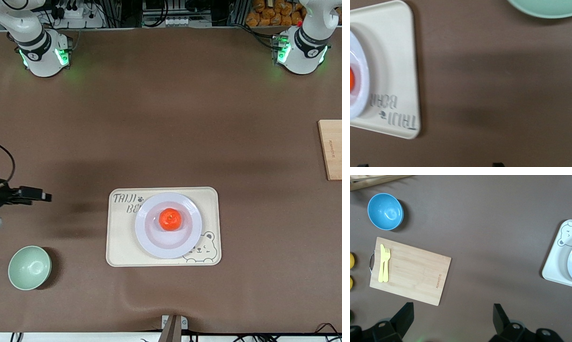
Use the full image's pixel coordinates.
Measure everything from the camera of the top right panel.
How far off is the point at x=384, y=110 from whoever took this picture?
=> ~44.5 centimeters.
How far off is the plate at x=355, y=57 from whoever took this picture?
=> ~45.5 centimeters.
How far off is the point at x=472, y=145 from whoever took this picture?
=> ~36.0 centimeters.
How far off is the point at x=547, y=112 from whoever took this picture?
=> ~29.8 centimeters.
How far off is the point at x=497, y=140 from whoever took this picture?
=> ~33.8 centimeters.
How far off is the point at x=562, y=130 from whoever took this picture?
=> ~29.3 centimeters.
